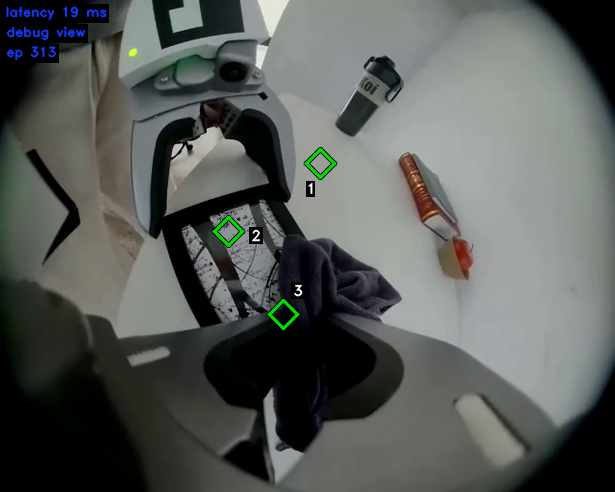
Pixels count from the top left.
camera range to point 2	125 millimeters
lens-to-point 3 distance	97 millimeters
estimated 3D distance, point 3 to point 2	89 millimeters
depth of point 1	233 millimeters
